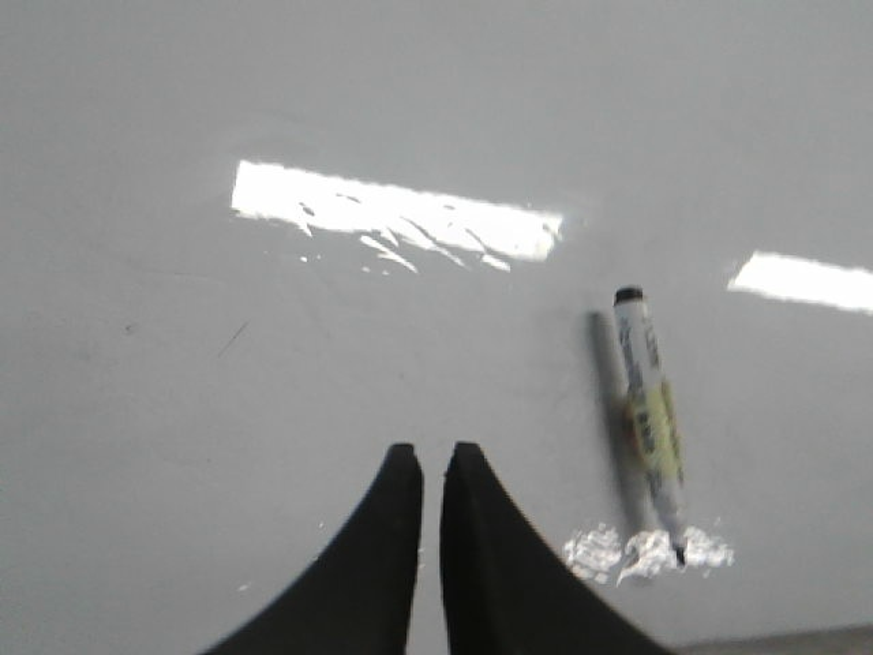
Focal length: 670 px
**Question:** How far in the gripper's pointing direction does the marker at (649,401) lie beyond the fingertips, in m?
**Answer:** About 0.175 meters

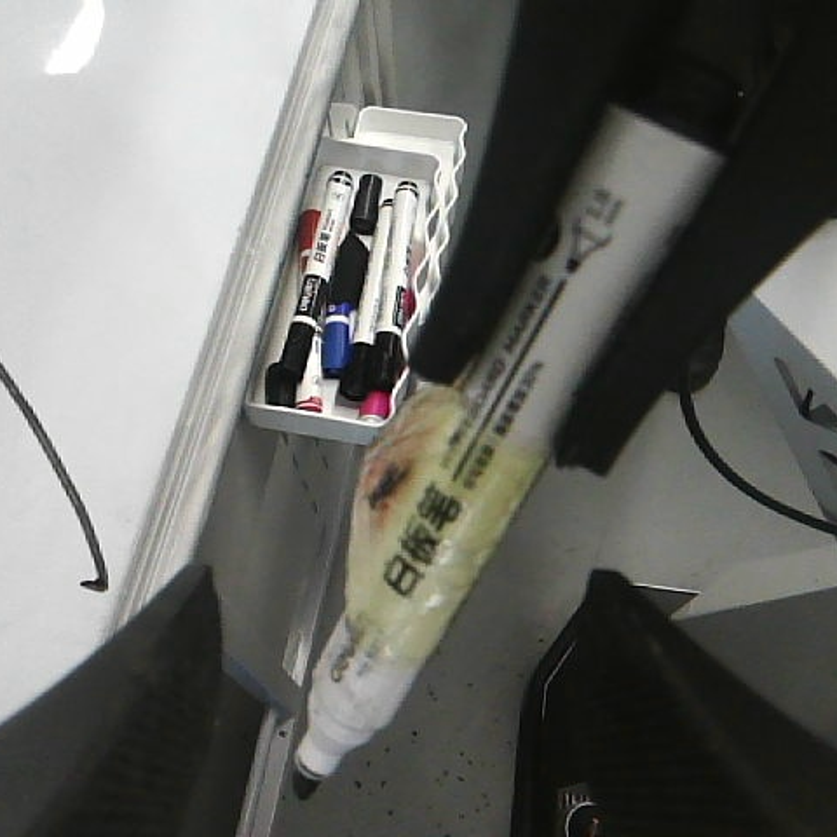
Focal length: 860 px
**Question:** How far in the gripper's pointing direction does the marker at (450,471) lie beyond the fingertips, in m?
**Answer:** About 0.007 meters

